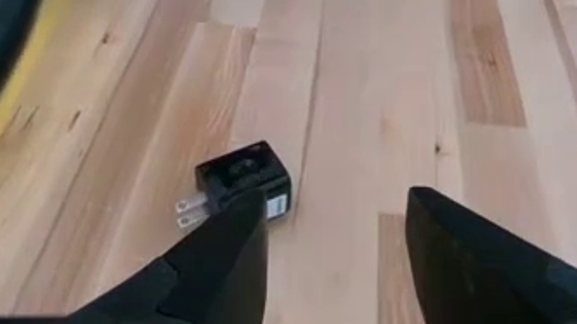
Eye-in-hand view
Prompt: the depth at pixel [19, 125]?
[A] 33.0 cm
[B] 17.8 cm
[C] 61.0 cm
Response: A

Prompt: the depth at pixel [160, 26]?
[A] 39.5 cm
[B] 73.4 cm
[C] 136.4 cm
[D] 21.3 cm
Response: A

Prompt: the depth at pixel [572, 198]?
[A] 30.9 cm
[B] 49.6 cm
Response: A

